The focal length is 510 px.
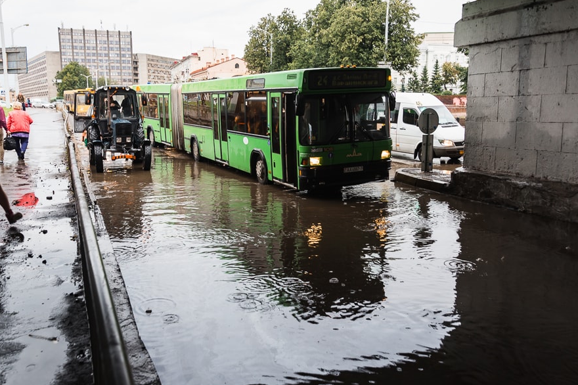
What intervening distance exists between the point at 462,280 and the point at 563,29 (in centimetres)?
568

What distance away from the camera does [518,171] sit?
10718mm

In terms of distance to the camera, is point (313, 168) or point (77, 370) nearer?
point (77, 370)

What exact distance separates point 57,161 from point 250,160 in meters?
7.24

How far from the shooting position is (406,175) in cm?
1397

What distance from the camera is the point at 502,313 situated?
5515 millimetres

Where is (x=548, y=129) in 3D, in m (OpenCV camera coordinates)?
(4.88, -1.20, 9.95)

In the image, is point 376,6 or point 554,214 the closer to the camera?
point 554,214

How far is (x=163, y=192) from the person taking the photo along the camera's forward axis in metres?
12.4

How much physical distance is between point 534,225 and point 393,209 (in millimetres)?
2560

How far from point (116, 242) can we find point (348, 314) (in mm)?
4259

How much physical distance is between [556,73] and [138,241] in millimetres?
8060

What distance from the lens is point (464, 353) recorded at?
459 cm

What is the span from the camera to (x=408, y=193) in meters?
12.7

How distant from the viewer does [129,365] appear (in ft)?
7.45

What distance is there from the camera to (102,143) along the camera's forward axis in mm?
15588

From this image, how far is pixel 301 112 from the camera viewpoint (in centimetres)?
1125

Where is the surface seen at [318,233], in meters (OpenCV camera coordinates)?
(0.49, 0.68, 8.66)

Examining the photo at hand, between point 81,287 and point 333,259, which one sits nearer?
point 81,287

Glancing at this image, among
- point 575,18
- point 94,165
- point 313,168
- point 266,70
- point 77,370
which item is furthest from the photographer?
point 266,70

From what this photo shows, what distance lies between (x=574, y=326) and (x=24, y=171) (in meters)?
14.0

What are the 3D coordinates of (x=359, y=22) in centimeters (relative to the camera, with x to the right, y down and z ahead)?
(546, -1324, 4002)

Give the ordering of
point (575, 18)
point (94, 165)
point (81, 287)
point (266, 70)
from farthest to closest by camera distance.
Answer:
point (266, 70) → point (94, 165) → point (575, 18) → point (81, 287)
